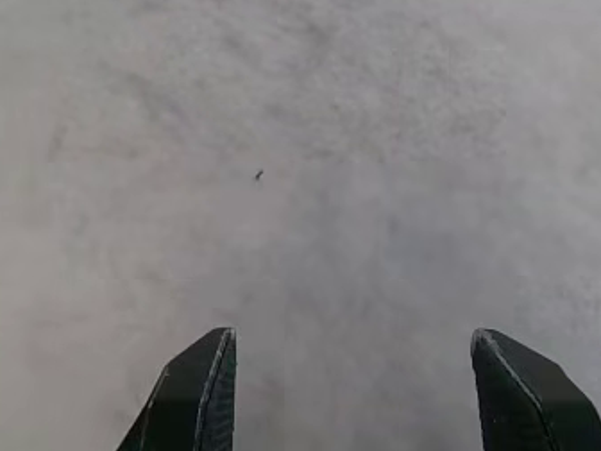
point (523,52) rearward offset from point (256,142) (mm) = 58
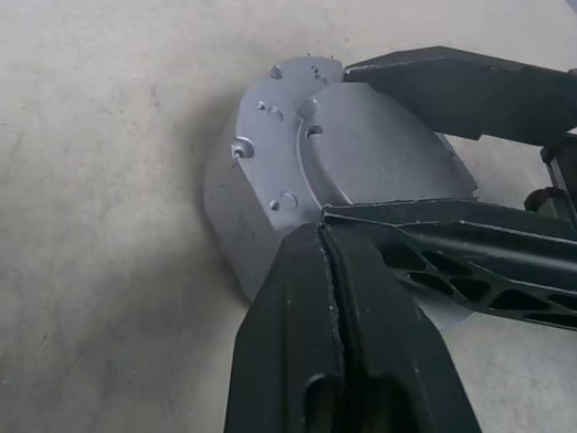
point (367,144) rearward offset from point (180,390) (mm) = 22
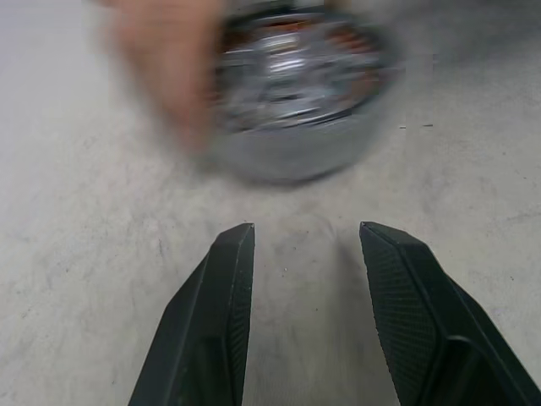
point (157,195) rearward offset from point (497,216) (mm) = 33
